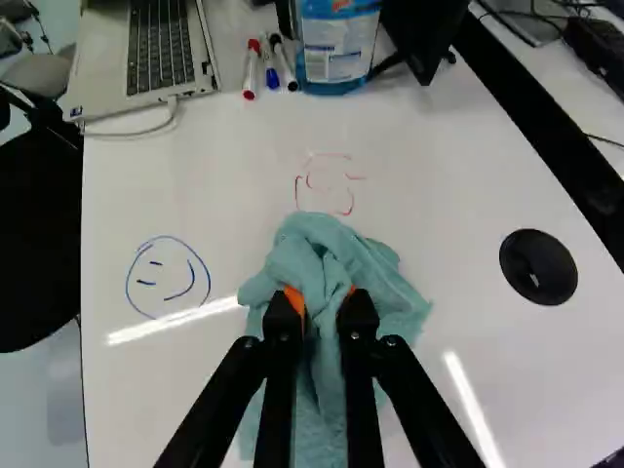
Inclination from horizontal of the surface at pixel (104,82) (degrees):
2°
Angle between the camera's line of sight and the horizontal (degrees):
68°
